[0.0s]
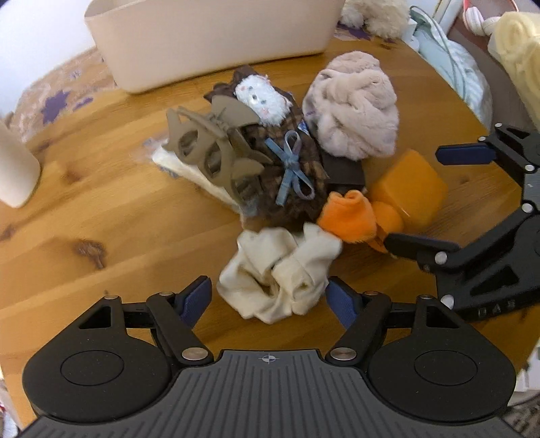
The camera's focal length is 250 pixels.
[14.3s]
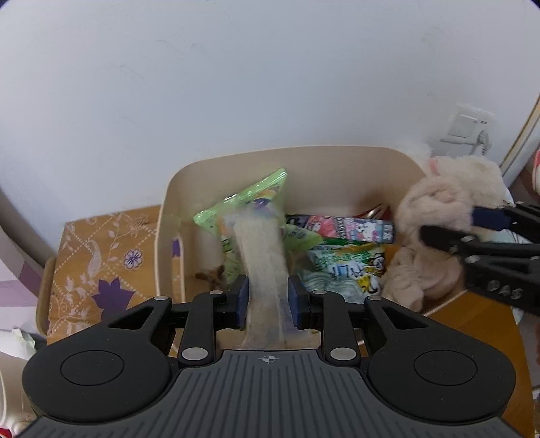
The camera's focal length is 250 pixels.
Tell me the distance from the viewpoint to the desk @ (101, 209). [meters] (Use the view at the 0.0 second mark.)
Around 0.189 metres
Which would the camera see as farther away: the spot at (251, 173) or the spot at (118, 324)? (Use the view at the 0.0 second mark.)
The spot at (251, 173)
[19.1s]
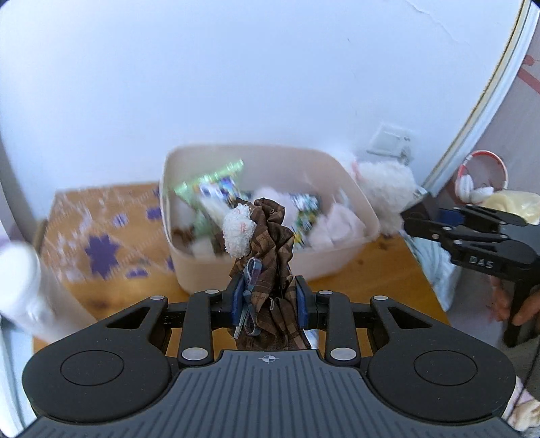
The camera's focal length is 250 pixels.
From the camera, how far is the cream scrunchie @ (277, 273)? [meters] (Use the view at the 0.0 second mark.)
Around 0.145 metres
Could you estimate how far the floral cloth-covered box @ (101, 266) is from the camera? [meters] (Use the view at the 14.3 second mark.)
Around 0.303 metres
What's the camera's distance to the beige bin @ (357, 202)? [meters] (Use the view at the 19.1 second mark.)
Around 0.385 metres
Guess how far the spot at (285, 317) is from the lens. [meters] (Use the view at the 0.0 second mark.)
Around 0.172 metres
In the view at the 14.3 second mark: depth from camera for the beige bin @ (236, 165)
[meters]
Around 0.280 metres
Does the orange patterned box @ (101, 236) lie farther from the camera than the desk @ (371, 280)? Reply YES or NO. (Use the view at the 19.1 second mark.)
NO
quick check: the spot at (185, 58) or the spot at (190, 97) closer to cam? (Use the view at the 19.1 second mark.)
The spot at (185, 58)
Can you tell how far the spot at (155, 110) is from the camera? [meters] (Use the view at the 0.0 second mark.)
Around 0.229 metres
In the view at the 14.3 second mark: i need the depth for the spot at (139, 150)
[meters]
Around 0.281 metres
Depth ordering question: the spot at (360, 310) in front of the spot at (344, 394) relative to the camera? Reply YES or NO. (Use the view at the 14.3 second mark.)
NO
